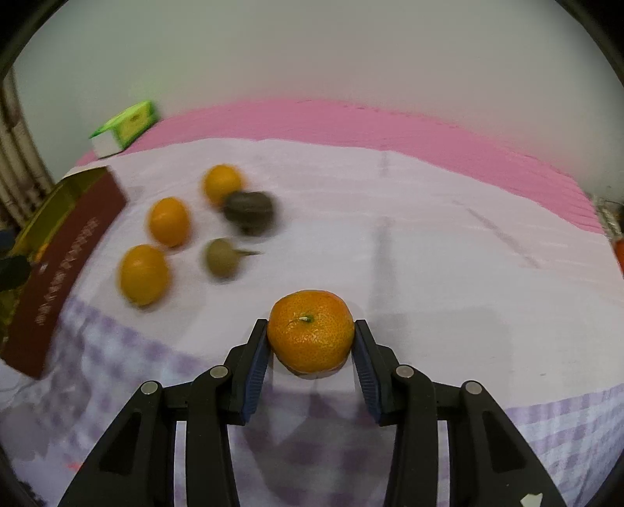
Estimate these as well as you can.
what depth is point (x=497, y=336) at The depth is 11.9 cm.
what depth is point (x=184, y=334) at The depth is 12.8 cm.
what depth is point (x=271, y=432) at The depth is 9.8 cm.
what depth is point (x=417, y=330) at The depth is 12.6 cm.
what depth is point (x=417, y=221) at The depth is 17.6 cm.
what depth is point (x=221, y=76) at The depth is 30.8 cm.
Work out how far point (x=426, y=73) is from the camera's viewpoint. Roughly 24.8 cm from the viewpoint.
